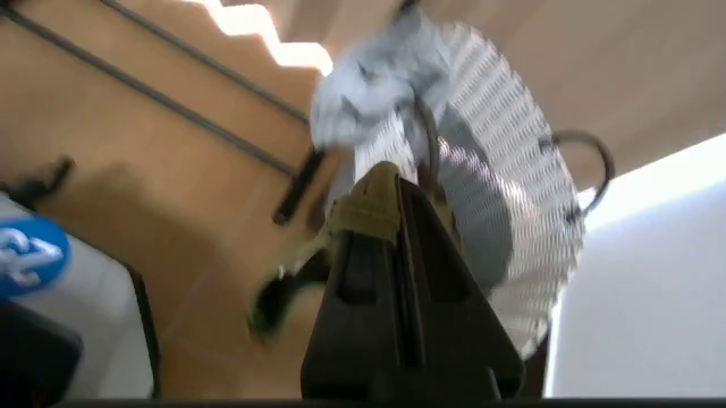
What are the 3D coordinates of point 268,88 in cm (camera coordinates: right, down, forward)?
(-23.1, -28.8, 90.3)

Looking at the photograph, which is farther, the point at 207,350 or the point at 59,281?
the point at 207,350

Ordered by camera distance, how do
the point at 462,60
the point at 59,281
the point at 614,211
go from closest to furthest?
the point at 59,281, the point at 462,60, the point at 614,211

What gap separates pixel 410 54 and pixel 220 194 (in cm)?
51.9

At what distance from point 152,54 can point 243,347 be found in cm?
67.1

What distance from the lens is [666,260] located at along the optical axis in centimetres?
77.1

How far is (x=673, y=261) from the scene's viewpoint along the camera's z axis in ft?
2.490

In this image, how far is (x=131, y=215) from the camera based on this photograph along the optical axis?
0.708 meters

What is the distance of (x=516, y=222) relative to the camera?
2.192 feet

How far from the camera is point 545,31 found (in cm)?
80.9

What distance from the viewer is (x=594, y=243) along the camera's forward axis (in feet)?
3.114

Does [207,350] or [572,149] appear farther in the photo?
[572,149]

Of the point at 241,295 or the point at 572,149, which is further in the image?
the point at 572,149

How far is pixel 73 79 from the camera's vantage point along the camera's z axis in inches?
29.30

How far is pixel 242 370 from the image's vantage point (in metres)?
0.703

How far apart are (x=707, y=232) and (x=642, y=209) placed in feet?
0.480

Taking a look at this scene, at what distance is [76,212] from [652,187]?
1223 millimetres

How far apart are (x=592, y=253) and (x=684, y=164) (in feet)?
0.921

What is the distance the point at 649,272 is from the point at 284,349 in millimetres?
796

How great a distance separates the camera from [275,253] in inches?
30.97

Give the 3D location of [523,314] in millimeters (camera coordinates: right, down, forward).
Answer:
(227, 153, 519)

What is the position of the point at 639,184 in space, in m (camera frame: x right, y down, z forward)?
(0.672, -0.054, 0.888)

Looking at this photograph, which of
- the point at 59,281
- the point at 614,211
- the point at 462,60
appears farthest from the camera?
the point at 614,211
